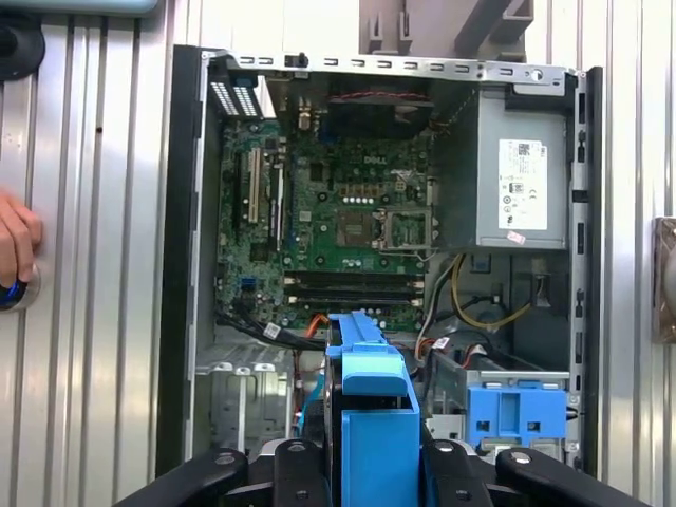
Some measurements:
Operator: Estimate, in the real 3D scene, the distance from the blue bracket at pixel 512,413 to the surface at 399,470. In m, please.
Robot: about 0.275 metres
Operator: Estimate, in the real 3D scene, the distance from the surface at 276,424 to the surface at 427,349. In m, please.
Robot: about 0.202 metres
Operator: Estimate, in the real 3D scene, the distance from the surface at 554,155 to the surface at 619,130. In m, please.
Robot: about 0.251 metres
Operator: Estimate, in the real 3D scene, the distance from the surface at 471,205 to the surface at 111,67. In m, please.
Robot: about 0.463 metres
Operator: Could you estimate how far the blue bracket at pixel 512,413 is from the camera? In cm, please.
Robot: about 34.6 centimetres
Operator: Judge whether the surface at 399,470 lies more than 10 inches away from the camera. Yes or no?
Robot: no
